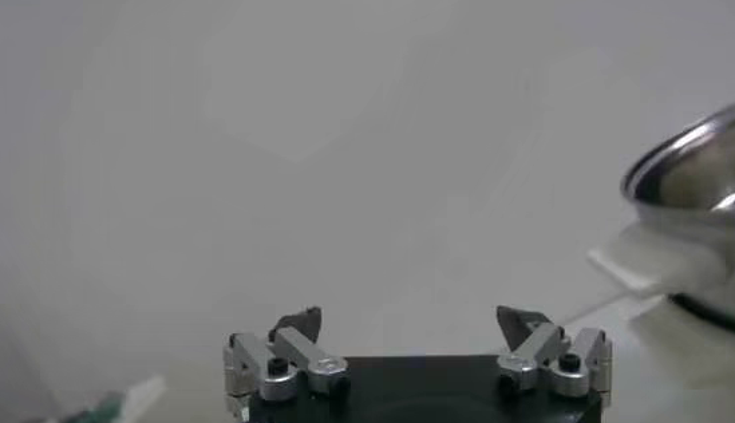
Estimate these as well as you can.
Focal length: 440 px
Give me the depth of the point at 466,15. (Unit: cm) Approximately 55.9 cm.
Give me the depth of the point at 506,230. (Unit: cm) Approximately 59.1 cm.
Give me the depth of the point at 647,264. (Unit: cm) Approximately 23.8 cm.
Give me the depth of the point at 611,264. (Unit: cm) Approximately 26.4 cm.
